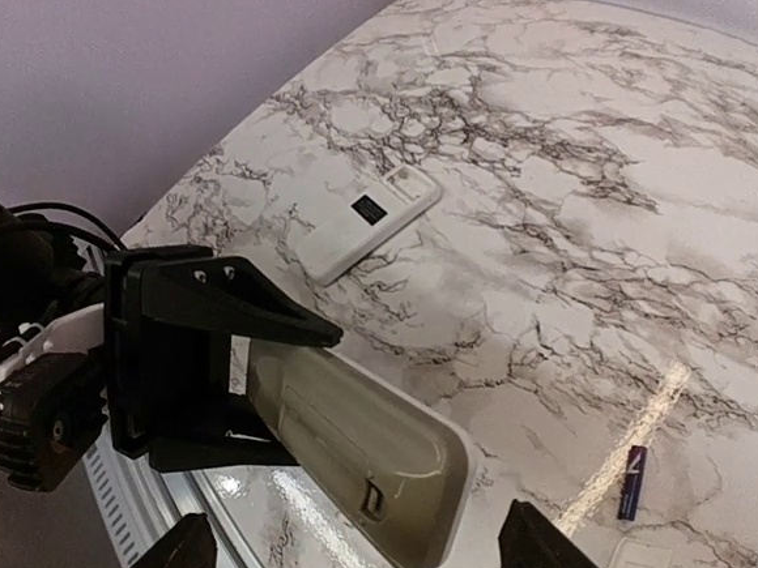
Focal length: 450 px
### Do you agree or disagree: the gripper isn't to the right of the purple battery seen at [638, 453] in the wrist camera image.
agree

### Tallying items from right to left across the image, does the white remote seen at [391, 203] get tallied before the purple battery seen at [638, 453]?
no

